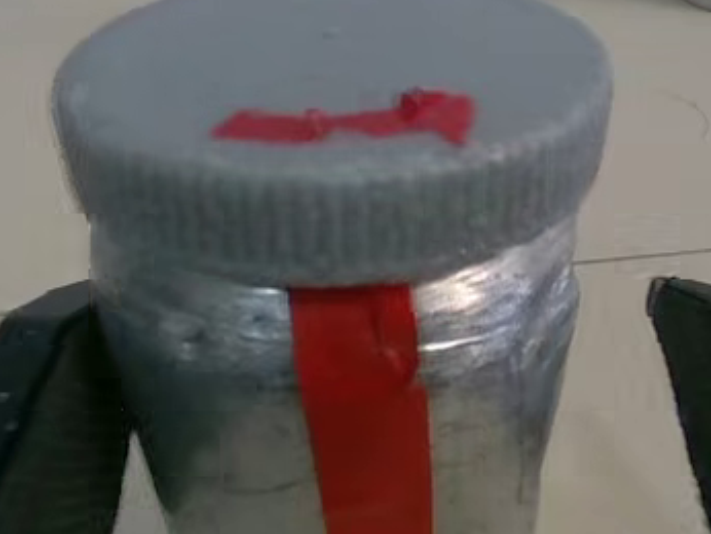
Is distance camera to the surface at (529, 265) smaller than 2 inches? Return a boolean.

False

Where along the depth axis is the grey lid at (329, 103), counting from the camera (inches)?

2.5 inches.

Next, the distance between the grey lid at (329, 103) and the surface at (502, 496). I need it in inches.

1.6 inches.

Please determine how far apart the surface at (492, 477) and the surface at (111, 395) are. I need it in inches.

1.5 inches.

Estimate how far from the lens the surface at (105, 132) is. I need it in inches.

2.4 inches.

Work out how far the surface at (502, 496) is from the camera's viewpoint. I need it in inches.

3.0 inches.

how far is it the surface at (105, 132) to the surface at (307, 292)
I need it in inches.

0.8 inches.

